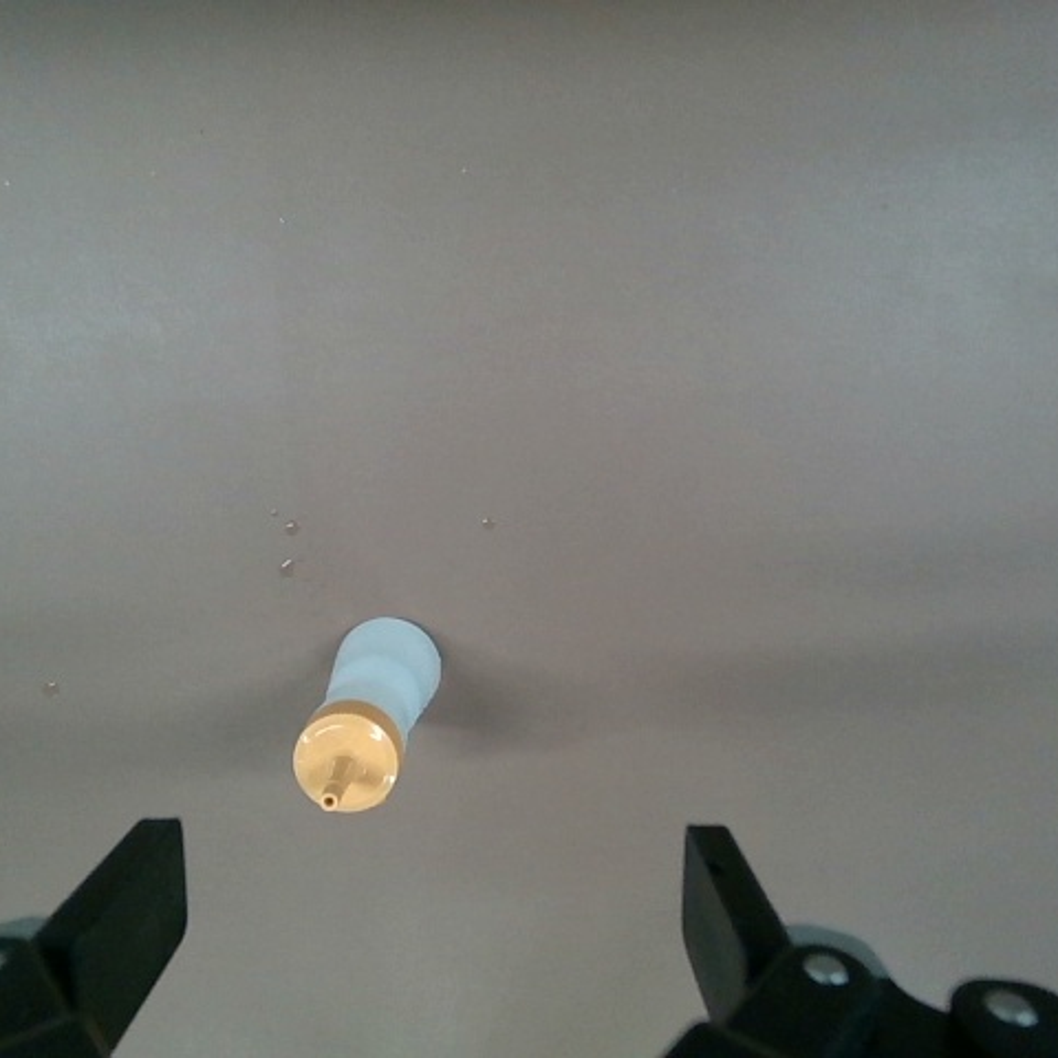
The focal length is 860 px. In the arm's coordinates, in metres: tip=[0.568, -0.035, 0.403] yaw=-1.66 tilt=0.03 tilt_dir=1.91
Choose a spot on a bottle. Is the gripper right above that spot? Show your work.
Bottle: pixel (347, 759)
Where the gripper would land: (491, 543)
Offset right in the image ≈ -0.069 m
Offset up in the image ≈ -0.084 m
Image right, in the arm's axes = (cos(yaw), sin(yaw)) = (cos(-1.66), sin(-1.66)) = (-0.089, -0.996)
Image up, in the arm's axes = (-sin(yaw), cos(yaw)) = (0.996, -0.089)
Move = offset right · image right + offset up · image up = -0.069 · (-0.089, -0.996) + (-0.084) · (0.996, -0.089) = (-0.078, 0.076) m
Target = tip + move = (0.568, -0.035) + (-0.078, 0.076) = (0.490, 0.041) m
Length of the move = √((-0.078)² + 0.076²) = 0.109 m
Lined up (within 0.02 m)? 0.109 ≥ 0.02, so no
